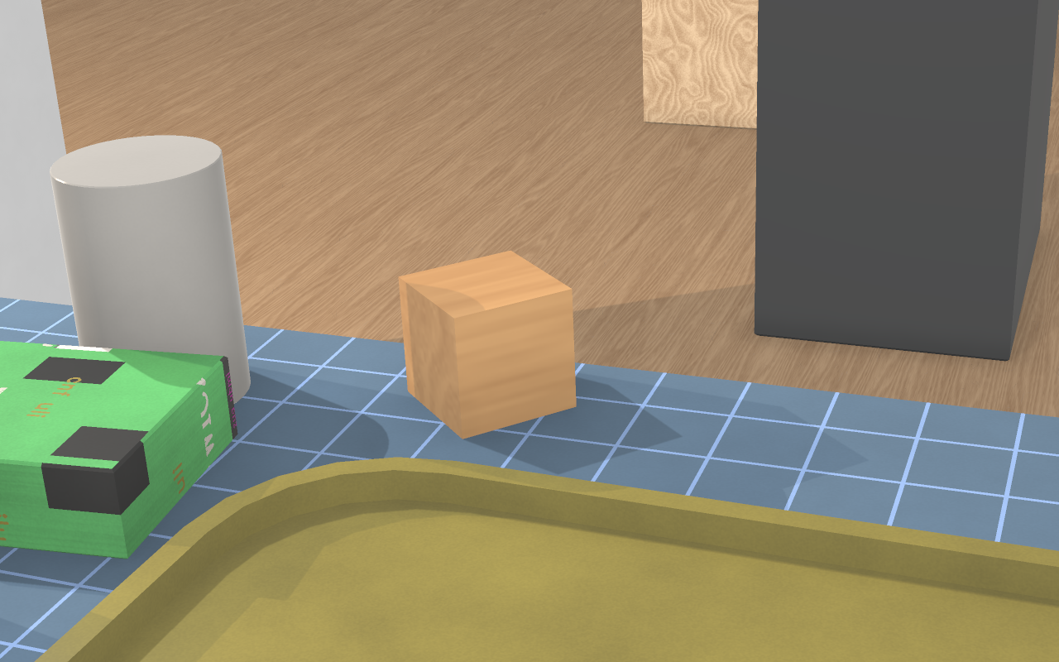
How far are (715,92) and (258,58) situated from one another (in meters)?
1.126

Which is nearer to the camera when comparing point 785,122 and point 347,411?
point 347,411

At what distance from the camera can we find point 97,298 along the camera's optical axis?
0.489 m

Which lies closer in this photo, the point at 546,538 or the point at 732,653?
the point at 732,653

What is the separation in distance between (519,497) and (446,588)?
4.0 centimetres

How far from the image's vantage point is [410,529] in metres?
0.434

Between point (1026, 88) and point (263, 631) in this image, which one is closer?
point (263, 631)

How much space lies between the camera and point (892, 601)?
15.45 inches

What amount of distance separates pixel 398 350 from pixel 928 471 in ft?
0.604

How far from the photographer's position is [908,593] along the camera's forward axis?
0.395 metres

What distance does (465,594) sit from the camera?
0.404m

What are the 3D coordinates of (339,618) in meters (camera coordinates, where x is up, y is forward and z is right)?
(-0.070, 0.396, -0.046)

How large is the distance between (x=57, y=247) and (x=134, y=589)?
1.509 meters

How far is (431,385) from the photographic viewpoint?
1.637ft

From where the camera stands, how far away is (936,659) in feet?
1.214

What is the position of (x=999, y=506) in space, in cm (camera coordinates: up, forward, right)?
(-4.7, 43.7, 12.6)

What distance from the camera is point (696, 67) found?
112.26 inches
